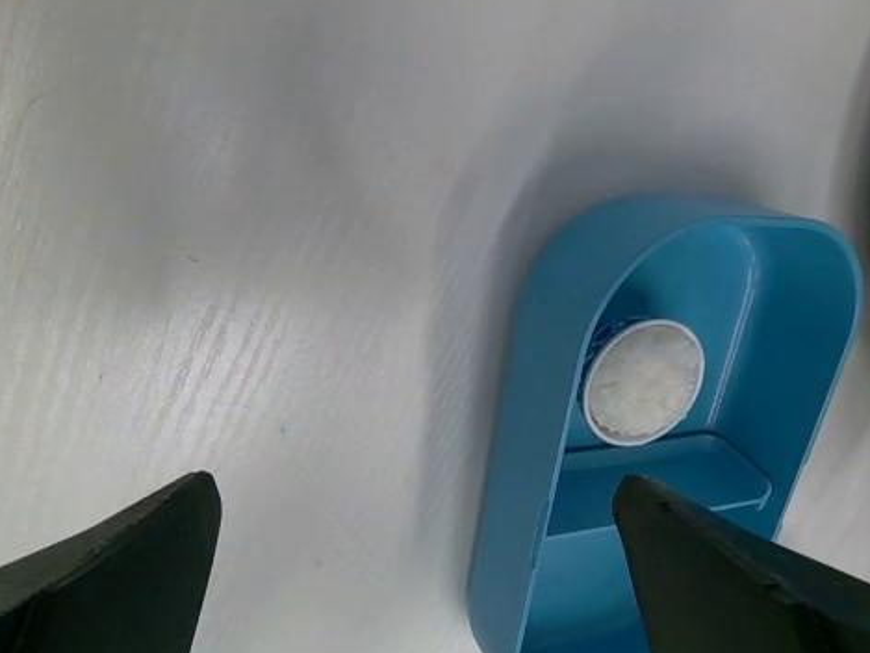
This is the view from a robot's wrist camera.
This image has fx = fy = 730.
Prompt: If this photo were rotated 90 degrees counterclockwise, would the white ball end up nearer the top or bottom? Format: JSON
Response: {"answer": "top"}

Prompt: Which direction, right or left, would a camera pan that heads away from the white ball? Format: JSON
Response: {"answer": "left"}

